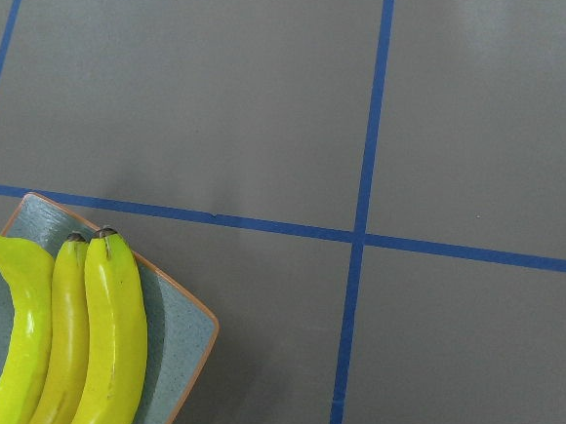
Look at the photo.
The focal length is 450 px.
The z-distance from the camera to pixel column 343, row 209 is 40.7 centimetres.
From the viewpoint of this photo, pixel column 343, row 58 is 42.8 centimetres away.
The camera is separated from pixel column 105, row 145 by 44.9 centimetres.
Straight-line distance, pixel column 292, row 136 to pixel column 154, row 250: 16.8 centimetres.
